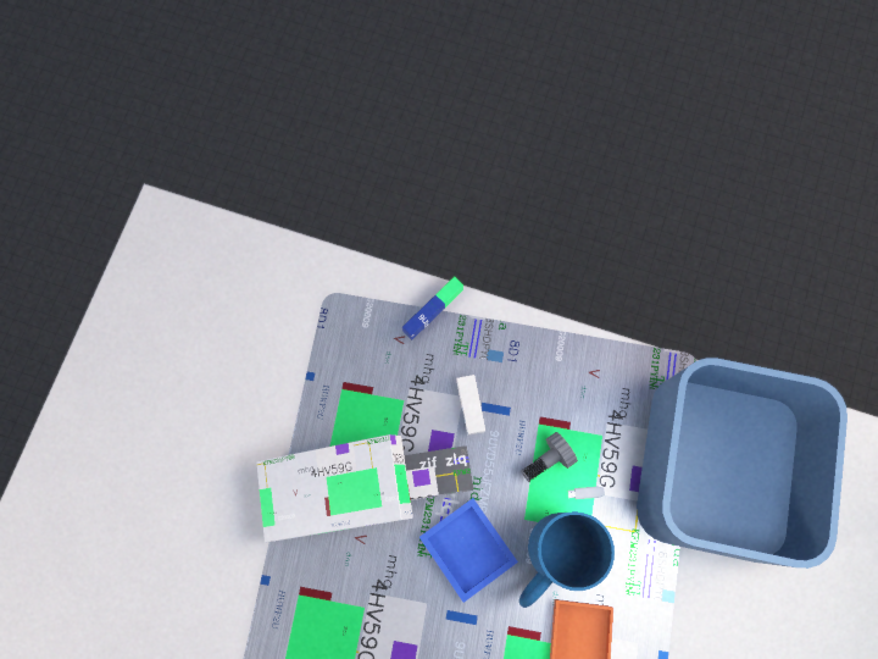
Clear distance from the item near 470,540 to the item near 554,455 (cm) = 5.7
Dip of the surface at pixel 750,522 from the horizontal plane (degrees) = 0
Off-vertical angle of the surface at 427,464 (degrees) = 90
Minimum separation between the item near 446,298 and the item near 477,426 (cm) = 6.7
